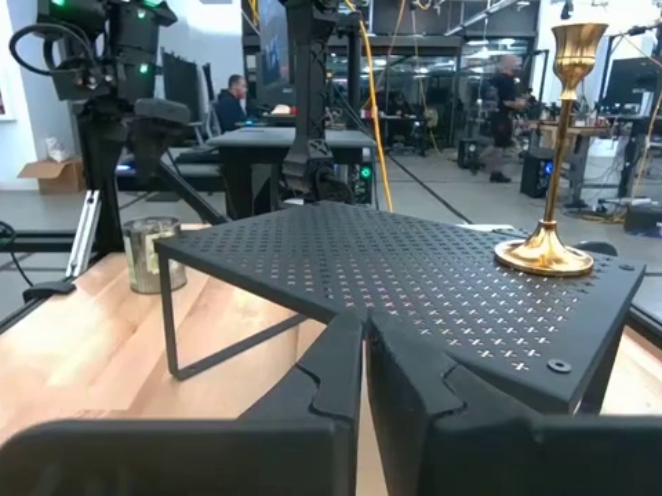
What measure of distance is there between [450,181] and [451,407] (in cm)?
557.5

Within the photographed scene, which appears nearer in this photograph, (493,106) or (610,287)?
(610,287)

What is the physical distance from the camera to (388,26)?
17.108 ft

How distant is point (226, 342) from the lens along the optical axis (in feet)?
1.576

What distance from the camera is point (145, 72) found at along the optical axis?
1.764 feet

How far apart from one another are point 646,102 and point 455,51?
6.906ft

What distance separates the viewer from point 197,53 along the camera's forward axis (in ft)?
16.788

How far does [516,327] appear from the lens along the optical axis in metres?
0.238

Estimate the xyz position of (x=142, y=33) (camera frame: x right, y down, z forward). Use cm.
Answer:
(-22.5, -25.6, 52.9)

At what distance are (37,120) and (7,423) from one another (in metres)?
5.117

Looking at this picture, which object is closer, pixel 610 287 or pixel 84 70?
pixel 610 287

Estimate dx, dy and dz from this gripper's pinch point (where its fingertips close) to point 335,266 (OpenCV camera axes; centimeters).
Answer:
(-0.5, -0.6, 21.3)

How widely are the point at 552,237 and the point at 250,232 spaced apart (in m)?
0.243

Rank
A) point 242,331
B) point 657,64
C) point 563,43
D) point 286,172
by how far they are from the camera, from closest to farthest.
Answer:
point 563,43, point 242,331, point 286,172, point 657,64

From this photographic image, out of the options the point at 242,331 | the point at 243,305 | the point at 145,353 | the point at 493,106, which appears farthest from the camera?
the point at 493,106

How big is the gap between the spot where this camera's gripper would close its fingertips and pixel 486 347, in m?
0.130

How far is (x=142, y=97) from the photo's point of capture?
543 mm

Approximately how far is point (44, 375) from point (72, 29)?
37.2cm

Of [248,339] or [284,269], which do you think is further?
[248,339]

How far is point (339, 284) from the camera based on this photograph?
0.957 feet

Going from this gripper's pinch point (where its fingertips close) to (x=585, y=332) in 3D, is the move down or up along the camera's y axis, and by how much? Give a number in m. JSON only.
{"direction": "down", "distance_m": 0.024}

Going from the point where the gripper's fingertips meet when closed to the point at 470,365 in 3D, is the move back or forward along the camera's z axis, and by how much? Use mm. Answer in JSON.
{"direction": "forward", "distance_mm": 96}

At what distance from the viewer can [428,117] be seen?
5343 millimetres

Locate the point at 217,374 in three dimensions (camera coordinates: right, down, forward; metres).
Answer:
(-0.109, 0.120, 0.424)

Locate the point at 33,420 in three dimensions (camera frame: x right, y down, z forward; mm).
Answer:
(-244, 142, 359)

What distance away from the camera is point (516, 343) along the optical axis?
220 millimetres

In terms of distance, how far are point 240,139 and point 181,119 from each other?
2.145ft
